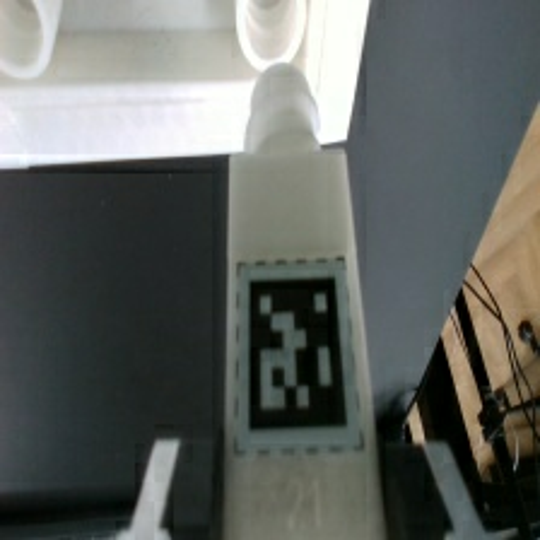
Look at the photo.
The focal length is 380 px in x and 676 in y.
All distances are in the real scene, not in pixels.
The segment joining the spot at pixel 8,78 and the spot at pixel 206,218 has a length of 12.2 cm.
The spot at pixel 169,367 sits 34.1 cm from the camera.
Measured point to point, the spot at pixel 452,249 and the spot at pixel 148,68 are 25.6 cm apart.
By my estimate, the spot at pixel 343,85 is 19.9 cm from the camera.
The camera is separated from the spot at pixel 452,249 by 32.3 cm.
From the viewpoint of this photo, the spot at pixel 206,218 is 26.8 cm away.
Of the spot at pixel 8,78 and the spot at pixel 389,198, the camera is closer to the spot at pixel 8,78.
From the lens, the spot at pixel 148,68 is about 18.8 cm away.
